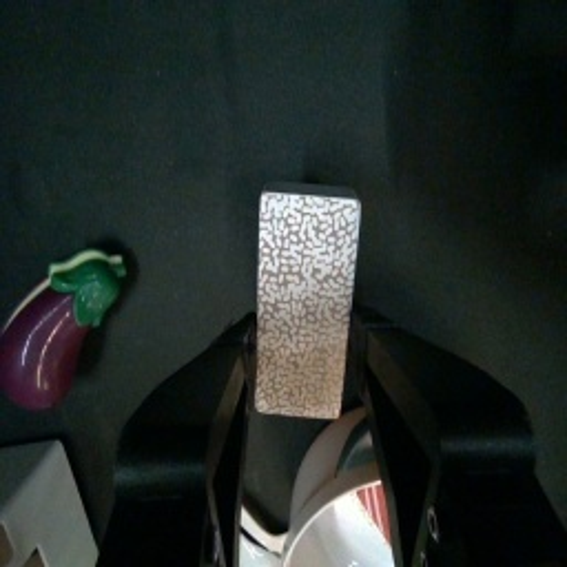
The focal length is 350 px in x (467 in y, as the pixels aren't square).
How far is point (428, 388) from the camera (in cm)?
8.2
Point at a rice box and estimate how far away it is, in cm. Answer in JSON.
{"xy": [308, 300], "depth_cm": 13.3}
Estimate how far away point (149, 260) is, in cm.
20.5
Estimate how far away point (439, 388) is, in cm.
8.1
